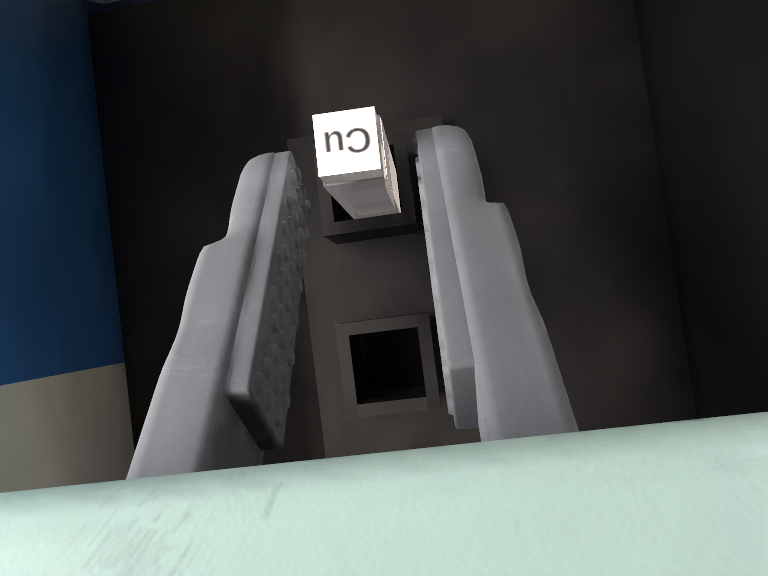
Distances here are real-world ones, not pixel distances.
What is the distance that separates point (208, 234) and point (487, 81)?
92mm

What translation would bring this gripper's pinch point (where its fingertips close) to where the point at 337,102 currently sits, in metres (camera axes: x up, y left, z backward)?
(0.017, 0.008, -0.029)

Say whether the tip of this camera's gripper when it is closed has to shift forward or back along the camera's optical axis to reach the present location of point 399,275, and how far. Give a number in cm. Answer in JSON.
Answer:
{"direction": "forward", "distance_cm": 2.1}

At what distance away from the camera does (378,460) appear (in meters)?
0.044

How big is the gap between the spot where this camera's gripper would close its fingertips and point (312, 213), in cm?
3.2

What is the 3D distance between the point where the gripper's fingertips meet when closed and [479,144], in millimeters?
41

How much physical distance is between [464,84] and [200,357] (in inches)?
4.56

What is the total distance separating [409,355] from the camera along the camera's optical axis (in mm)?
149

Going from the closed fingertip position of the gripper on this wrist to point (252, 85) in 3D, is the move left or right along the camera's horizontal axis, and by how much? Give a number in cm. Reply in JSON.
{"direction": "left", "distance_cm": 3.3}

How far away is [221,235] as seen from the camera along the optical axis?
0.160 m

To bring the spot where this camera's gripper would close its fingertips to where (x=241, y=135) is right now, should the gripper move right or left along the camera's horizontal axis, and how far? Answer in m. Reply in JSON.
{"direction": "left", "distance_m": 0.036}

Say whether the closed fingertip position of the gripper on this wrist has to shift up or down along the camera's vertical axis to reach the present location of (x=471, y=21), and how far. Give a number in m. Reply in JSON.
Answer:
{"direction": "up", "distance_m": 0.039}

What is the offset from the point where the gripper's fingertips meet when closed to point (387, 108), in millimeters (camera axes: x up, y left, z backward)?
(15, -7, -27)

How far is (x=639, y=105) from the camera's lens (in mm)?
151

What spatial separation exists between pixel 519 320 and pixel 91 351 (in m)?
0.124

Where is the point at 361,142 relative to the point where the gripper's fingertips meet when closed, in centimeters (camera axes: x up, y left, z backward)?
(-1.0, -0.2, 2.9)

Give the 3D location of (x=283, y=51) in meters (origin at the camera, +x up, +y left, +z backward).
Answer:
(0.070, 0.030, -0.160)

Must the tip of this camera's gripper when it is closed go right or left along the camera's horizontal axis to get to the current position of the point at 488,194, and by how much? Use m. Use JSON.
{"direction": "right", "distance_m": 0.035}

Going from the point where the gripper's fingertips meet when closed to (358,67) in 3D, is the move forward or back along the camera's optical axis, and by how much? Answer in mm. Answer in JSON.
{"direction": "forward", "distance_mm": 29}

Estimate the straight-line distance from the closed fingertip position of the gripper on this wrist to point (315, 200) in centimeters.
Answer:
3.0
